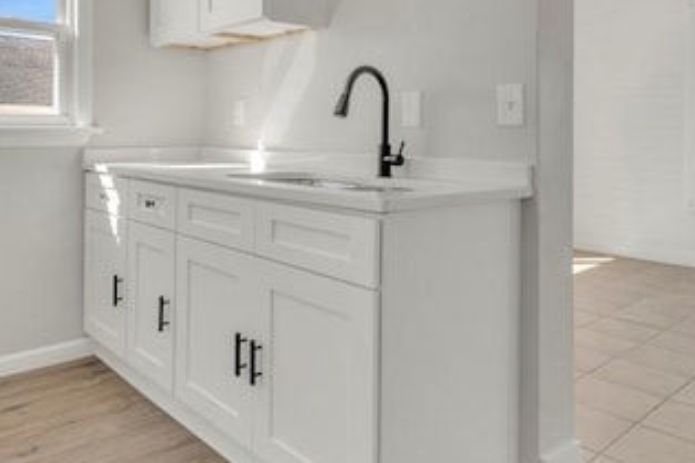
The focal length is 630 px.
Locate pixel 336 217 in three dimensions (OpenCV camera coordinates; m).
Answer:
(-0.04, -0.04, 1.60)

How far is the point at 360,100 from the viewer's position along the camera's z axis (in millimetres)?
2397

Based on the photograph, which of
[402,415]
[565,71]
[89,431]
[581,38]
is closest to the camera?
[402,415]

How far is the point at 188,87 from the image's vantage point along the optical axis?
3.20m

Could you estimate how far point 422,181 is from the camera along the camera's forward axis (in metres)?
2.12

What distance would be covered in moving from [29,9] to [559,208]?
237 cm

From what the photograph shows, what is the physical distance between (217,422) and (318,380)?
533mm

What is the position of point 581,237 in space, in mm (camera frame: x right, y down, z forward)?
(2082, 2, 6037)

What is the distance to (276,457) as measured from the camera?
185 cm

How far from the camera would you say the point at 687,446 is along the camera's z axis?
8.01ft

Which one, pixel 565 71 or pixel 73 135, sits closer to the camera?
pixel 565 71

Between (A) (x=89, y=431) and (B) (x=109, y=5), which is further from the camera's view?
(B) (x=109, y=5)

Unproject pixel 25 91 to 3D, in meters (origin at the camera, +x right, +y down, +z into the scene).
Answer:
(-1.48, -0.64, 2.66)

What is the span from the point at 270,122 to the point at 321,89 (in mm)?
380

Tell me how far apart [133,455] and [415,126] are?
58.1 inches

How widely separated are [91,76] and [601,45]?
4.47m

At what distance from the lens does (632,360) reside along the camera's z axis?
3.27m

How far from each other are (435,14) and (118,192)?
1.46m

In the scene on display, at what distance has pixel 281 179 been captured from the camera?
8.08 feet

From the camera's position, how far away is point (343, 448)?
166cm

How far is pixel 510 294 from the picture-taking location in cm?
195

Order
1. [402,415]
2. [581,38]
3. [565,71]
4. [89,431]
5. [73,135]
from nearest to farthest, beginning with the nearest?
[402,415] → [565,71] → [89,431] → [73,135] → [581,38]
